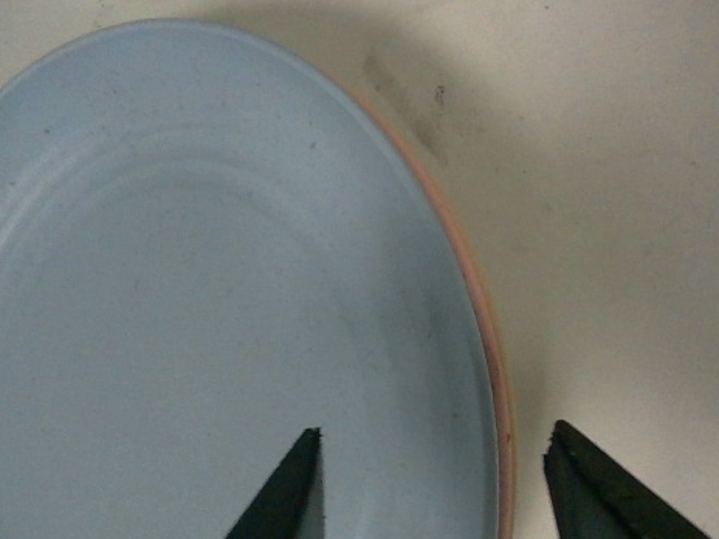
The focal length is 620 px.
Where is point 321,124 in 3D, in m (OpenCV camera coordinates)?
(-0.010, -0.036, 0.157)

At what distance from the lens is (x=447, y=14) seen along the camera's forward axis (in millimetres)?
173

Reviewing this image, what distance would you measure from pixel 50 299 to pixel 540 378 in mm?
167

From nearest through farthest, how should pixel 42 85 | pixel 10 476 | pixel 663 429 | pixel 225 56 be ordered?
pixel 663 429 → pixel 225 56 → pixel 42 85 → pixel 10 476

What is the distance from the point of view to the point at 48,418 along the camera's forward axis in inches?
8.30

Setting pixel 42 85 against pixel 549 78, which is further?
pixel 42 85

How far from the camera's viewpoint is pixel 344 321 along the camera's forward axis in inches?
6.46

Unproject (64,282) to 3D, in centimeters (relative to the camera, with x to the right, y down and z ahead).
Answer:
(-10.3, 0.5, 21.3)

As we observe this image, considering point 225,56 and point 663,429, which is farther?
point 225,56

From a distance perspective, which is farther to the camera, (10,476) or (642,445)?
(10,476)

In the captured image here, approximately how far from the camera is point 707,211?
0.448ft

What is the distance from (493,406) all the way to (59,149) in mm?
167

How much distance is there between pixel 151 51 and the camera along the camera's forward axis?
173mm

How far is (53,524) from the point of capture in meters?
0.20

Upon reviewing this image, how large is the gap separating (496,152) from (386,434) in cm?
7.8

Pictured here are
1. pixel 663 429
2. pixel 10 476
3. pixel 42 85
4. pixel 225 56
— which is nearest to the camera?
pixel 663 429

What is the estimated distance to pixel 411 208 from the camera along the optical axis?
143 millimetres

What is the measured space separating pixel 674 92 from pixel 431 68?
6.3 cm

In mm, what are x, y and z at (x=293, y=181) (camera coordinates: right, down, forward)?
(-18, -24, 172)

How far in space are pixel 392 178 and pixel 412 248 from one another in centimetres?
1.7

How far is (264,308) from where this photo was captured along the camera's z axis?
17.6cm

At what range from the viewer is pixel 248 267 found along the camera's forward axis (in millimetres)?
180

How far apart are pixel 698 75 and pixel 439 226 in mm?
68
